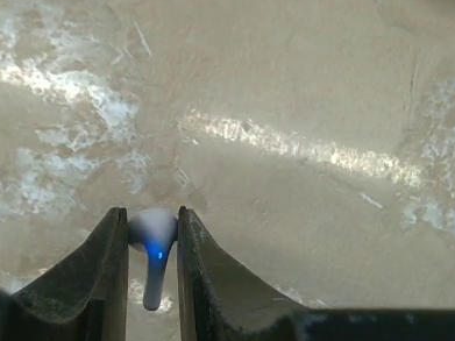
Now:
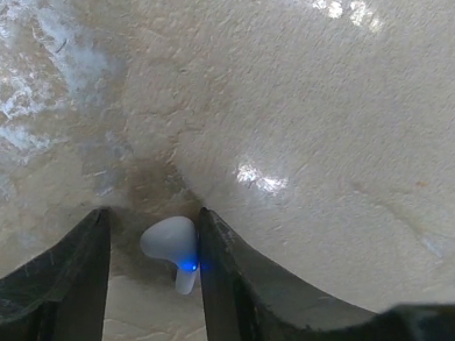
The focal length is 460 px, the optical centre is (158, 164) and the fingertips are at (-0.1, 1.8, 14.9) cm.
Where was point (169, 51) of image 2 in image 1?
[163, 96]
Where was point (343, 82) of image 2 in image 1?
[269, 96]
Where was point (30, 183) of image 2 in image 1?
[89, 192]
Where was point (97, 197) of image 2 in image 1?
[131, 196]
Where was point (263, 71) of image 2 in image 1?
[220, 98]
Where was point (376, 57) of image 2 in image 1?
[285, 79]
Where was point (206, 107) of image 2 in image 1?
[191, 126]
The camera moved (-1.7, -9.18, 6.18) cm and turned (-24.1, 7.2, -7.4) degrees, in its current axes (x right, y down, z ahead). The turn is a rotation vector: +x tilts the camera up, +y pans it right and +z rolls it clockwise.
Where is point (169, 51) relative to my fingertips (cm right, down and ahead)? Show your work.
Same point in image 1: (163, 96)
Lens distortion: small
Without the rotation = (163, 96) rotated by (24.1, -7.2, 7.4) degrees = (125, -133)
Parallax in y = -133 - 51 = -184 px
Pixels from centre = -133 - 164 = -297 px
Depth = (focal length * move down - pixels from centre * move ahead) / parallax = (460 * (-9.18) - (-297) * 6.18) / (-184) = (-4222.8 - (-1835.46)) / (-184) = -2387.34 / (-184) = 13.0 cm
Right of the camera = (x - centre x) * depth / focal length = (169 - 158) * 13.0 / 460 = 0.3 cm
Down from the camera = (y - centre y) * depth / focal length = (51 - 164) * 13.0 / 460 = -3.2 cm
Offset = (right, down, depth) - fingertips = (0.3, -3.2, 13.0) - (-0.1, 1.8, 14.9) = (0.4, -5.0, -1.9) cm
Is that point where the fingertips would close? no
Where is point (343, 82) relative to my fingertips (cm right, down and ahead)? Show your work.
Same point in image 1: (269, 96)
Lens distortion: small
Without the rotation = (269, 96) rotated by (24.1, -7.2, 7.4) degrees = (244, -109)
Parallax in y = -109 - 82 = -191 px
Pixels from centre = -109 - 164 = -273 px
Depth = (focal length * move down - pixels from centre * move ahead) / parallax = (460 * (-9.18) - (-273) * 6.18) / (-191) = (-4222.8 - (-1687.14)) / (-191) = -2535.66 / (-191) = 13.3 cm
Right of the camera = (x - centre x) * depth / focal length = (343 - 158) * 13.3 / 460 = 5.3 cm
Down from the camera = (y - centre y) * depth / focal length = (82 - 164) * 13.3 / 460 = -2.4 cm
Offset = (right, down, depth) - fingertips = (5.3, -2.4, 13.3) - (-0.1, 1.8, 14.9) = (5.4, -4.2, -1.6) cm
Is that point where the fingertips would close? no
